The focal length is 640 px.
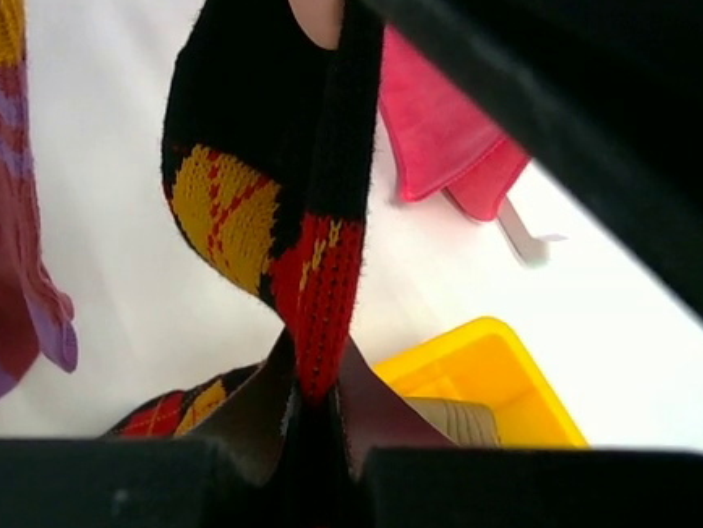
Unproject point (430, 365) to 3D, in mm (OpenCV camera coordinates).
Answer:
(43, 55, 350)

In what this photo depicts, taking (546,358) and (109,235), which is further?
(546,358)

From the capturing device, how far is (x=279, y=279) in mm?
103

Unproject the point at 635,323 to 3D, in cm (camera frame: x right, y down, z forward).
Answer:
(22.9, 4.8, 52.1)

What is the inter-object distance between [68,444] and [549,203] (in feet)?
1.837

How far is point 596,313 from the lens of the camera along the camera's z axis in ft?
1.668

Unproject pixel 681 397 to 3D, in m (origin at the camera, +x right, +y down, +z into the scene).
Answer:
(0.253, 0.103, 0.495)

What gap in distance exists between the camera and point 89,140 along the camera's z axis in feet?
1.328

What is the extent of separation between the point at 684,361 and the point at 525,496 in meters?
0.554

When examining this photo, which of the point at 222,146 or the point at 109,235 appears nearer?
the point at 222,146

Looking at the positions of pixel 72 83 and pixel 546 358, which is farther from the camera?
pixel 546 358

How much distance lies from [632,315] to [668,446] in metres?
0.108

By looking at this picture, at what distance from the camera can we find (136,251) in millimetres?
376

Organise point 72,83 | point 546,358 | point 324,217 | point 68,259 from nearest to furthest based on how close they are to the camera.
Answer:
point 324,217
point 68,259
point 72,83
point 546,358

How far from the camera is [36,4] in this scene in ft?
1.465

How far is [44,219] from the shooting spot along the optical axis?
0.364 meters

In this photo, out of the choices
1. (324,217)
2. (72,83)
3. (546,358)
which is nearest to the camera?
(324,217)

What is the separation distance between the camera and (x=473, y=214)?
19.70 inches

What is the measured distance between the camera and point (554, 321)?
48.5cm

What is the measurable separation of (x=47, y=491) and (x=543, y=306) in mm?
484

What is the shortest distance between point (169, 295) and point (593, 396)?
305mm

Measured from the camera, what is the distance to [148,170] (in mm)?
410

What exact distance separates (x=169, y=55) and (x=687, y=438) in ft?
1.573
